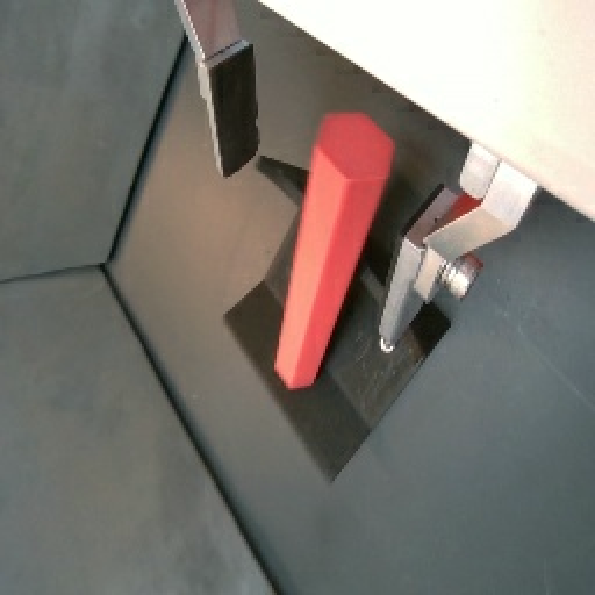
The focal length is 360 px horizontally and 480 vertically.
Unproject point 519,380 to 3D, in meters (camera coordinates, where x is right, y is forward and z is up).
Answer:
(0.134, 0.210, -0.036)

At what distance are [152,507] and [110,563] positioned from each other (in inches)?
1.82

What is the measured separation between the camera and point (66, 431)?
354mm

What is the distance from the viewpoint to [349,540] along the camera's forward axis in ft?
0.91

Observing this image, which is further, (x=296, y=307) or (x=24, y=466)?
(x=24, y=466)

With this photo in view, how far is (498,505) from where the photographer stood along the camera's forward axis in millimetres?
221

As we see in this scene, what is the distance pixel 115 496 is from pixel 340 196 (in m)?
0.32

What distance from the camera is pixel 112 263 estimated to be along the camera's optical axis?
413 millimetres

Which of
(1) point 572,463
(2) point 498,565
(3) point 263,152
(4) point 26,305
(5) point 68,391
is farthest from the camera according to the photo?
(4) point 26,305

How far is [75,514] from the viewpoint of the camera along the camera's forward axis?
32.9cm

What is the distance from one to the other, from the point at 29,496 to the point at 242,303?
25.1 cm

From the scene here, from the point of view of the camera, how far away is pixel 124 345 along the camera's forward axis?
0.39 metres

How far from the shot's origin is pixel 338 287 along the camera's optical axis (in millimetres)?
181

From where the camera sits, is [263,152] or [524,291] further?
[263,152]

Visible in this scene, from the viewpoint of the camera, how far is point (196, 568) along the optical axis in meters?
0.31

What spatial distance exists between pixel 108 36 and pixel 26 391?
0.27 m

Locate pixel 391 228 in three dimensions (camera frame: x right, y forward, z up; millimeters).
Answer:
(68, 243, 34)

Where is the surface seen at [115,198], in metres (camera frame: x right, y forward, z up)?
(-0.184, 0.378, 0.078)

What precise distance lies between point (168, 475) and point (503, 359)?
0.29m

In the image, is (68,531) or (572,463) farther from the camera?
(68,531)

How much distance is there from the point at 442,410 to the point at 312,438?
0.09 m

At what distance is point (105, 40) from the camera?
31.7 centimetres

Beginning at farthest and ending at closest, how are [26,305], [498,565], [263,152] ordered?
[26,305] > [263,152] > [498,565]
